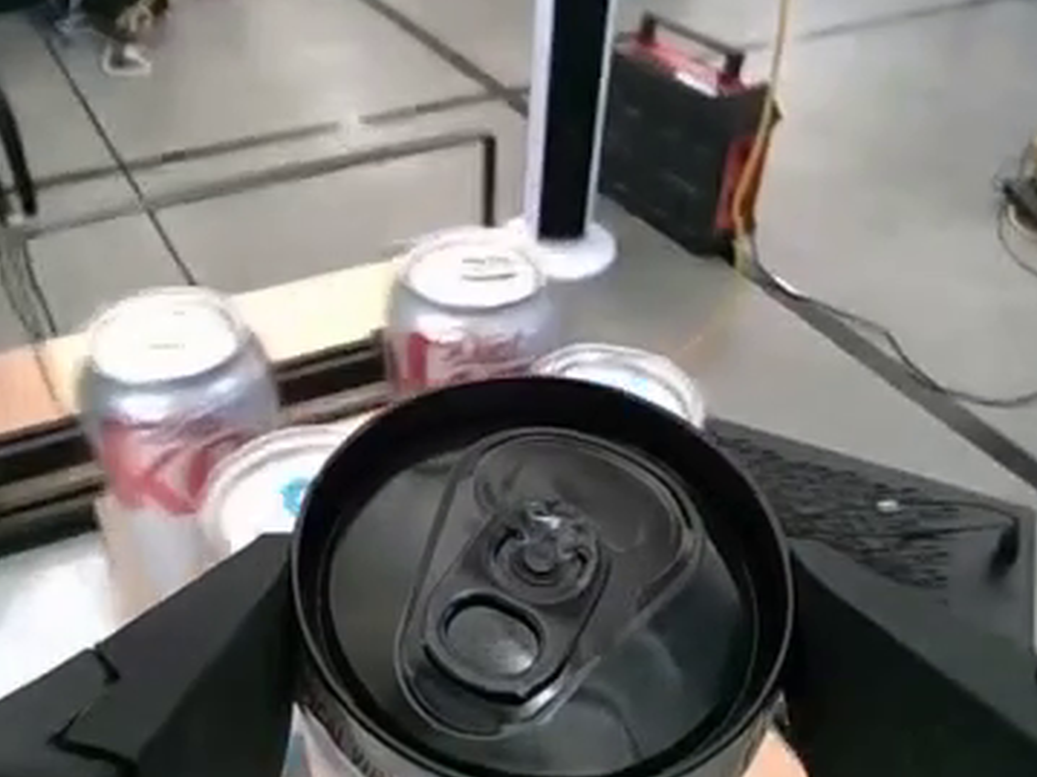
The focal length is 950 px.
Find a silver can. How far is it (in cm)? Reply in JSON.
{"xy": [180, 394], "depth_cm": 30.3}
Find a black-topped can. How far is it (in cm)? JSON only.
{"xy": [544, 576], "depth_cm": 9.7}
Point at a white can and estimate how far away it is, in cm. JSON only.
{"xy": [602, 356], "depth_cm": 28.8}
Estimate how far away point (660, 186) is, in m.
2.41
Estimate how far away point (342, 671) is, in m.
0.09
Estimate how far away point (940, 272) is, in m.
2.42
